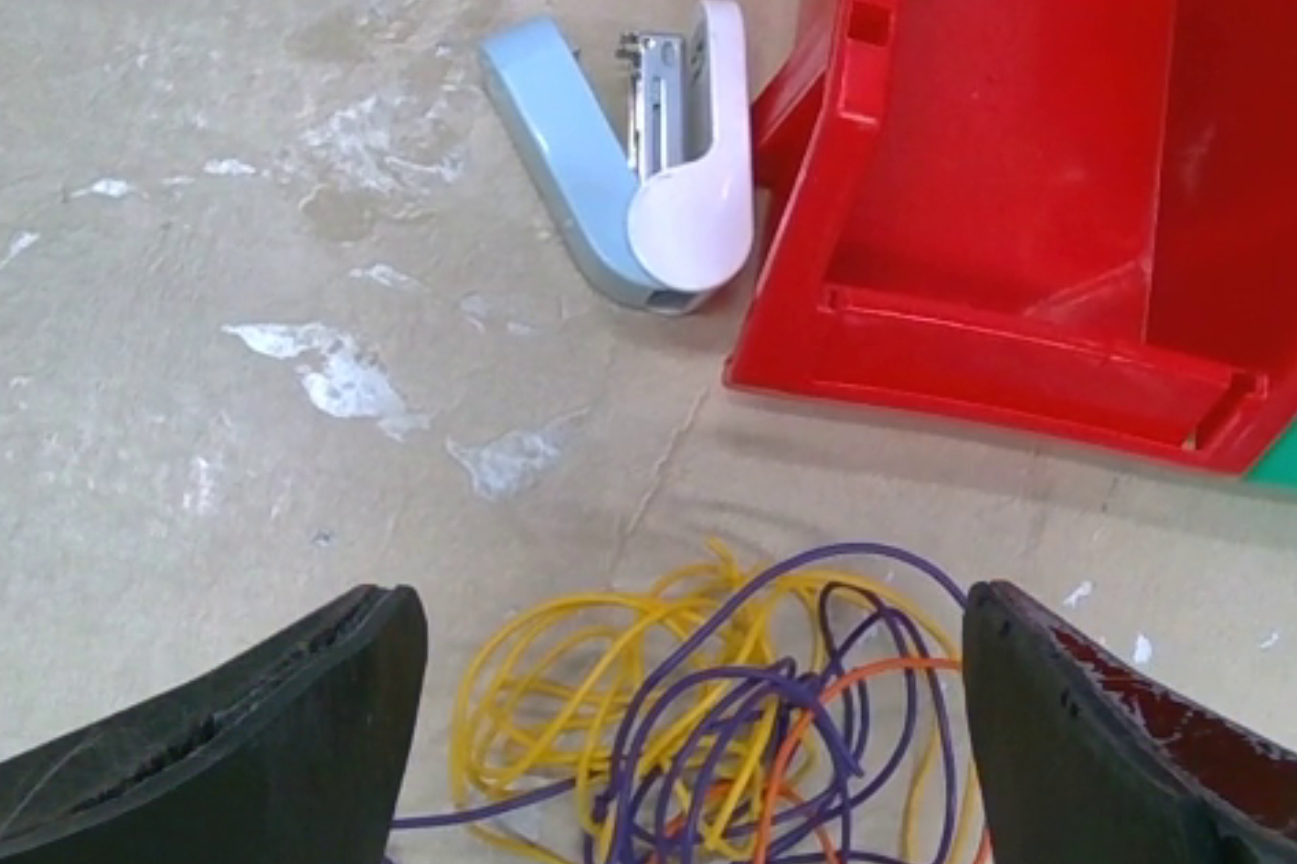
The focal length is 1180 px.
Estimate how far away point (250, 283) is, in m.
0.239
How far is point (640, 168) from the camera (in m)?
0.243
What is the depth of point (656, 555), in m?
0.256
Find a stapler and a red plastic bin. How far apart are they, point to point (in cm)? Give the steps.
Stapler: pixel (648, 196), depth ≈ 23.6 cm
Red plastic bin: pixel (1098, 100), depth ≈ 29.5 cm
Offset in the image plane ≈ 11.3 cm
Depth offset = 29.5 − 23.6 = 5.9 cm
Total distance = √(offset in the image plane² + depth offset²) = √(11.3² + 5.9²) = 12.7 cm
